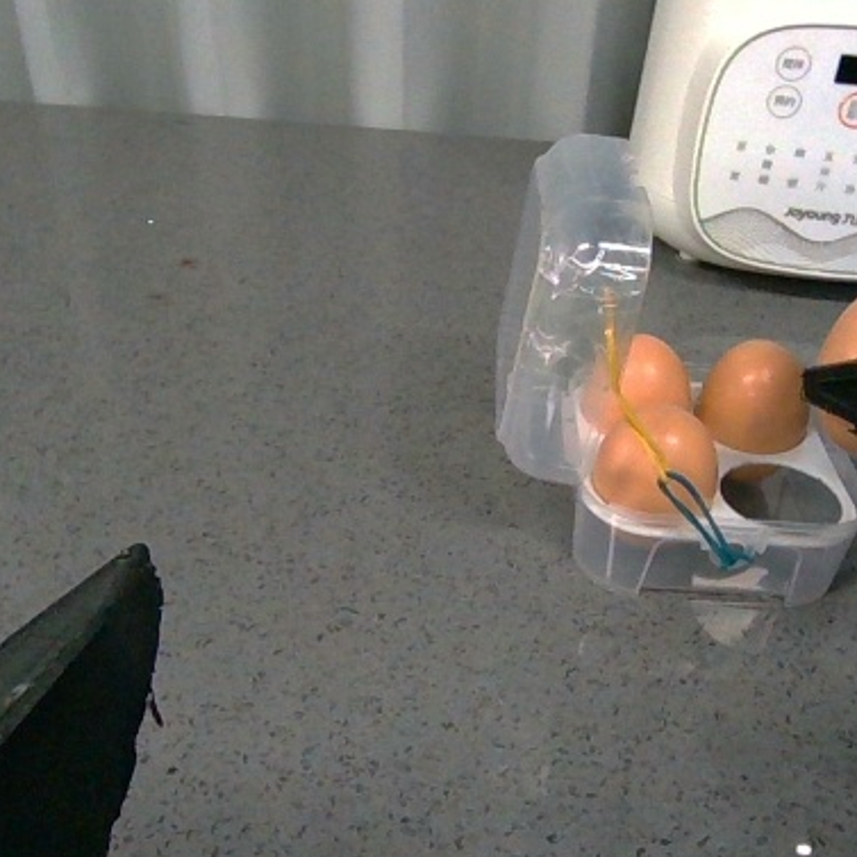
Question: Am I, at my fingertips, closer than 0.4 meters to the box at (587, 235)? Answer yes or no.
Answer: yes

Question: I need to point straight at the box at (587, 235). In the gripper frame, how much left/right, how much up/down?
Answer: 0.036 meters right / 0.032 meters down

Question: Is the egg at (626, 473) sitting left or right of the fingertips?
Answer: right

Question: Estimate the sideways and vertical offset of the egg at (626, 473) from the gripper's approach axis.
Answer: 0.051 meters right / 0.105 meters down

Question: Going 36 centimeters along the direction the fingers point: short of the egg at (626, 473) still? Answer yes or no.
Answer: no

